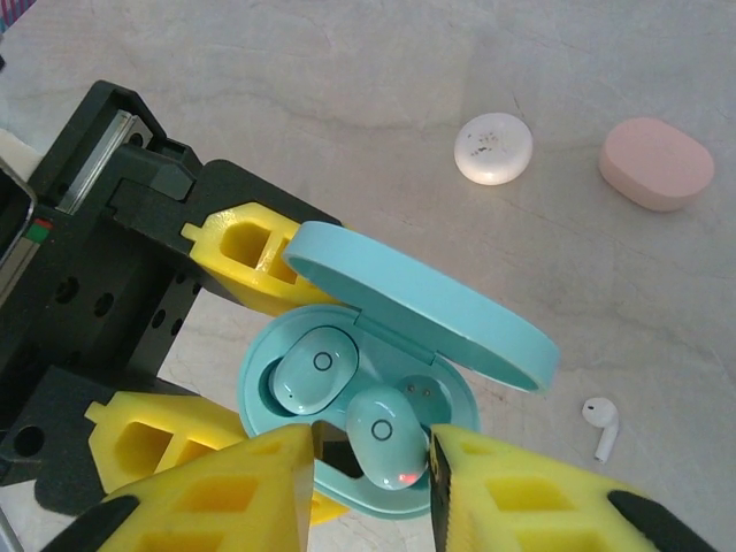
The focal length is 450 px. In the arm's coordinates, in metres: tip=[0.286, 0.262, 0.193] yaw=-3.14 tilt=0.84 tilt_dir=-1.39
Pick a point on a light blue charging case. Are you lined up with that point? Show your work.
Light blue charging case: at (437, 316)
Where the gripper would land if lowered vertically: (371, 448)
Error right in the picture ≈ 0.016 m
Error up in the picture ≈ 0.021 m
Picture right, in the arm's axes = (cos(yaw), sin(yaw)) = (cos(-3.14), sin(-3.14)) = (-1.000, -0.002)
Picture up, in the arm's axes = (-sin(yaw), cos(yaw)) = (0.002, -1.000)
Move = error right · picture right + error up · picture up = 0.016 · (-1.000, -0.002) + 0.021 · (0.002, -1.000) = (-0.016, -0.021) m
New position = tip + move = (0.286, 0.262) + (-0.016, -0.021) = (0.270, 0.241) m
Distance to move = √((-0.016)² + (-0.021)²) = 0.026 m
Lined up (within 0.02 m)? 0.026 ≥ 0.02, so no
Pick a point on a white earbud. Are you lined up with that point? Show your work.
White earbud: at (600, 420)
Where the gripper would land if lowered vertically: (371, 448)
Error right in the picture ≈ 0.090 m
Error up in the picture ≈ 0.013 m
Picture right, in the arm's axes = (cos(yaw), sin(yaw)) = (cos(-3.14), sin(-3.14)) = (-1.000, -0.002)
Picture up, in the arm's axes = (-sin(yaw), cos(yaw)) = (0.002, -1.000)
Move = error right · picture right + error up · picture up = 0.090 · (-1.000, -0.002) + 0.013 · (0.002, -1.000) = (-0.090, -0.013) m
New position = tip + move = (0.286, 0.262) + (-0.090, -0.013) = (0.196, 0.249) m
Distance to move = √((-0.090)² + (-0.013)²) = 0.091 m
Lined up (within 0.02 m)? 0.091 ≥ 0.02, so no
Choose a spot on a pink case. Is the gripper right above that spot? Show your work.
Pink case: at (656, 163)
Where the gripper would land if lowered vertically: (371, 448)
Error right in the picture ≈ 0.138 m
Error up in the picture ≈ 0.149 m
Picture right, in the arm's axes = (cos(yaw), sin(yaw)) = (cos(-3.14), sin(-3.14)) = (-1.000, -0.002)
Picture up, in the arm's axes = (-sin(yaw), cos(yaw)) = (0.002, -1.000)
Move = error right · picture right + error up · picture up = 0.138 · (-1.000, -0.002) + 0.149 · (0.002, -1.000) = (-0.138, -0.149) m
New position = tip + move = (0.286, 0.262) + (-0.138, -0.149) = (0.148, 0.113) m
Distance to move = √((-0.138)² + (-0.149)²) = 0.203 m
Lined up (within 0.02 m)? 0.203 ≥ 0.02, so no
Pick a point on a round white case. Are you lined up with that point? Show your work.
Round white case: at (493, 148)
Where the gripper would land if lowered vertically: (371, 448)
Error right in the picture ≈ 0.052 m
Error up in the picture ≈ 0.177 m
Picture right, in the arm's axes = (cos(yaw), sin(yaw)) = (cos(-3.14), sin(-3.14)) = (-1.000, -0.002)
Picture up, in the arm's axes = (-sin(yaw), cos(yaw)) = (0.002, -1.000)
Move = error right · picture right + error up · picture up = 0.052 · (-1.000, -0.002) + 0.177 · (0.002, -1.000) = (-0.052, -0.177) m
New position = tip + move = (0.286, 0.262) + (-0.052, -0.177) = (0.234, 0.085) m
Distance to move = √((-0.052)² + (-0.177)²) = 0.184 m
Lined up (within 0.02 m)? 0.184 ≥ 0.02, so no
